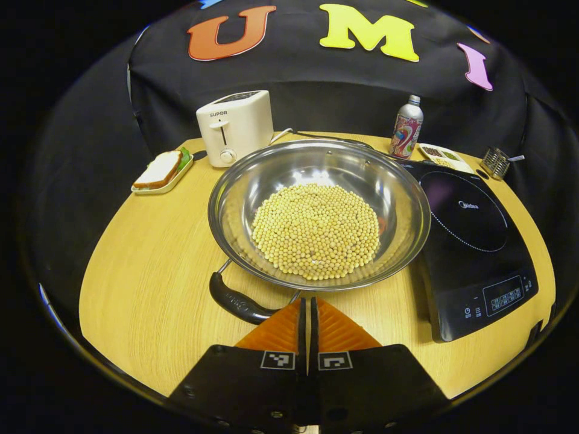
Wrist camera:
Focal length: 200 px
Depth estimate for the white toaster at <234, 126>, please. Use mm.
In camera coordinates, the white toaster at <234, 126> has a depth of 300 mm.
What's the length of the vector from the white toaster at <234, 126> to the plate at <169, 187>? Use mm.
As the crow flies, the white toaster at <234, 126> to the plate at <169, 187> is 186 mm.
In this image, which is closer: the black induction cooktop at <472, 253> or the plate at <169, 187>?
Depth-wise, of the black induction cooktop at <472, 253> and the plate at <169, 187>, the nearer is the black induction cooktop.
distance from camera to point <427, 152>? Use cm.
The distance between the lens and point <427, 152> is 36.9 cm.
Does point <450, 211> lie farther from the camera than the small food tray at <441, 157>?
No
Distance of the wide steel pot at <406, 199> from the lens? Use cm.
The wide steel pot at <406, 199> is at a depth of 20.8 cm.
